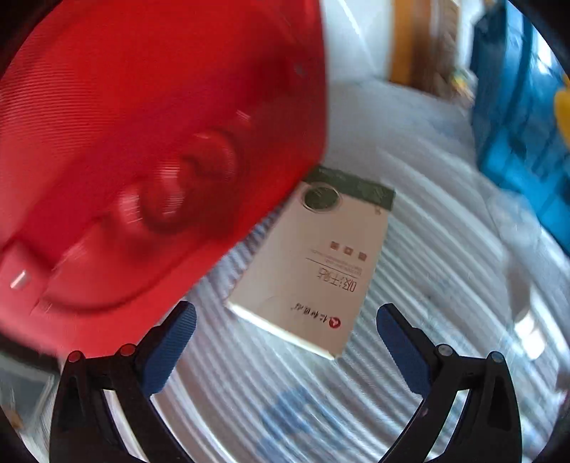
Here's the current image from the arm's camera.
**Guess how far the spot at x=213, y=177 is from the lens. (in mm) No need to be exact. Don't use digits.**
One hundred nineteen millimetres

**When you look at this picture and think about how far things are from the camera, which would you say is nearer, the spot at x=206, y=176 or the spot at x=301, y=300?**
The spot at x=206, y=176

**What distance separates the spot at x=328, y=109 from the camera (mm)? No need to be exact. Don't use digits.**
Three hundred forty-seven millimetres

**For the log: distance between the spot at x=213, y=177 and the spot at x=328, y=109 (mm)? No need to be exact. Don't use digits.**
Three hundred thirty-two millimetres

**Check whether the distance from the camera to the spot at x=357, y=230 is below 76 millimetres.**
No

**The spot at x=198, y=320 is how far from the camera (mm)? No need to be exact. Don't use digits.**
One hundred sixty-five millimetres

